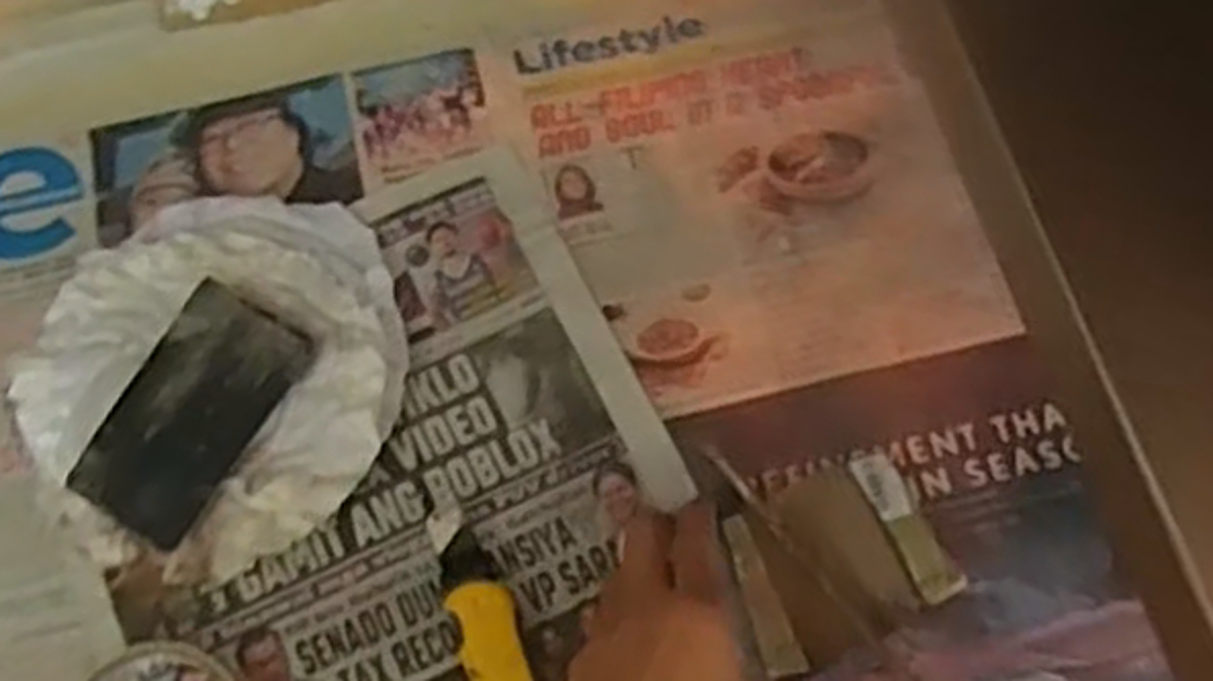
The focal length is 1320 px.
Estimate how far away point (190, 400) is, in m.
0.628
